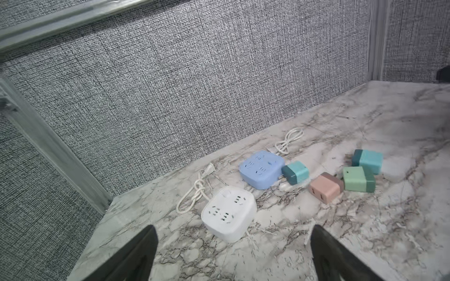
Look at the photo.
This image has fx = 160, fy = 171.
Which way would a fan aimed from the teal plug @ (296, 173) at the white cube socket push the air, left or right as seen by the camera? left
For an arm entering from the right edge of the camera's view, which of the green plug @ (358, 176) or the white cube socket is first in line? the green plug
